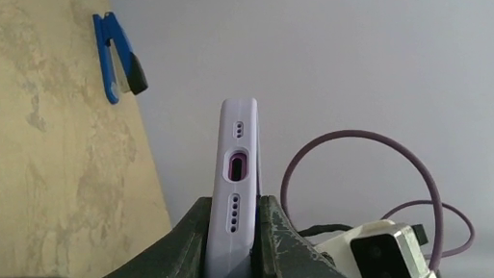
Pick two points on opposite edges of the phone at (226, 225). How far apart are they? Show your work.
Real size ~ 1.2 cm
Opposite edges: (210, 225), (254, 227)
Apparent size = sqrt((254 - 210)**2 + (227 - 225)**2) = 44 px
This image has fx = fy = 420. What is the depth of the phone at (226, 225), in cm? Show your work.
Distance from the camera = focal length * real size / apparent size = 420 * 1.2 / 44 = 11.5 cm
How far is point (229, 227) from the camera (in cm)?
10.7
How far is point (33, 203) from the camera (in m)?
0.398
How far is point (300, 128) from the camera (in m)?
0.816
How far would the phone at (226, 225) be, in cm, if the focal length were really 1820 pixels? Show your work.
Distance from the camera = focal length * real size / apparent size = 1820 * 1.2 / 44 = 49.6 cm
